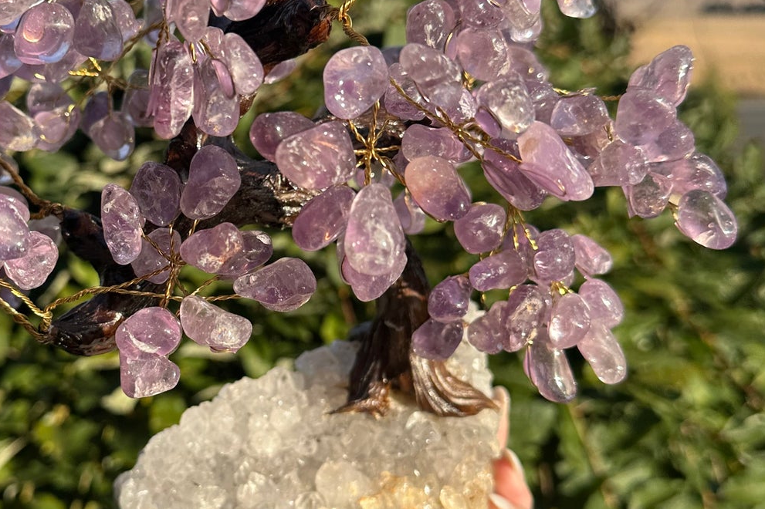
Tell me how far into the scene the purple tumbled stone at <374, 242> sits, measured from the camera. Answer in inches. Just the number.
11.2
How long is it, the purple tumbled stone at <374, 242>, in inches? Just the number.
1.1
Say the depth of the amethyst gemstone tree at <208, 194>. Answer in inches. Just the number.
12.2
